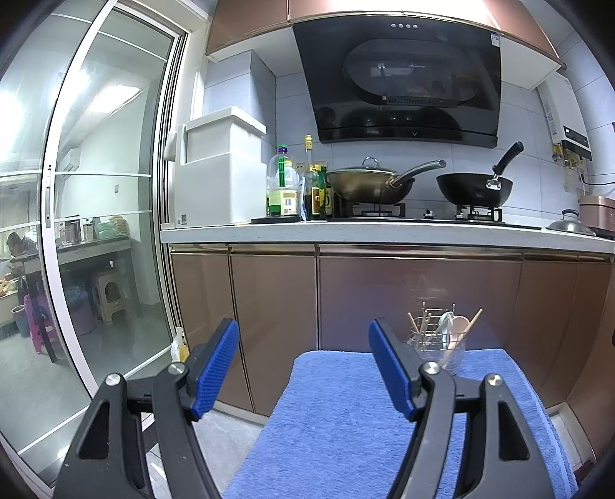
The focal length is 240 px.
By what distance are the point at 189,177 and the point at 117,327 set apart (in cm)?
68.0

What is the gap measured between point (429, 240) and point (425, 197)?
2.001 ft

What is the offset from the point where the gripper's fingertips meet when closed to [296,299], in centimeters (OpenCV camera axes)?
(-1.9, 7.7, 49.4)

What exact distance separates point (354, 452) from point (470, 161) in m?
1.221

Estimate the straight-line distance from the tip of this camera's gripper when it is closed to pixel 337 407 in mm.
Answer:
383

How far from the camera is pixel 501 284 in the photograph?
1.483 ft

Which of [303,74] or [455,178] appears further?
[303,74]

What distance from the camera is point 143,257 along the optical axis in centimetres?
86.7

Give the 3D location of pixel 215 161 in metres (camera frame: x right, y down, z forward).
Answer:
(-0.264, -0.287, 0.623)

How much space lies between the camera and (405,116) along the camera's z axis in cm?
82.2

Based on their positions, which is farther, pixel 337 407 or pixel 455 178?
pixel 455 178

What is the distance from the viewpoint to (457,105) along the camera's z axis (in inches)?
23.86

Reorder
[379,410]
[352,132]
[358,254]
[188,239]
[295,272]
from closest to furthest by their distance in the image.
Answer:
[379,410]
[358,254]
[295,272]
[188,239]
[352,132]

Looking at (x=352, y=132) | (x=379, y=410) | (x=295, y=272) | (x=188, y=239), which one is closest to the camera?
(x=379, y=410)

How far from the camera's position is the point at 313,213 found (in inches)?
35.23

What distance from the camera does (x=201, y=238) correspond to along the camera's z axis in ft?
2.213

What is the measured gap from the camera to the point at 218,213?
64.8 cm

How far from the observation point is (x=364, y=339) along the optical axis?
1.938 feet

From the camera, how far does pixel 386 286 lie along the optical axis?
54.8 centimetres

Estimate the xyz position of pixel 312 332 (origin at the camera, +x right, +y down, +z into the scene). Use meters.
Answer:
(0.023, 0.205, 0.631)

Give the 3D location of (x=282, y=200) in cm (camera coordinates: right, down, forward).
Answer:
(-7.3, -19.7, 78.4)

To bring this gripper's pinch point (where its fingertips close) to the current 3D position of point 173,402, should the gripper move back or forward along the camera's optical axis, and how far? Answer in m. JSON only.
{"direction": "back", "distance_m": 0.074}

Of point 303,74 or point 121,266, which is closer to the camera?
point 121,266

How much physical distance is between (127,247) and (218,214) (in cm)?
51.3

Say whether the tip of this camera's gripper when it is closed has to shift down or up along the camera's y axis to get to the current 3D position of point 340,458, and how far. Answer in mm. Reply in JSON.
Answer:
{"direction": "down", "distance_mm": 288}

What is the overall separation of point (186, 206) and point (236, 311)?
0.372m

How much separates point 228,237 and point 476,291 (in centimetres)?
68.7
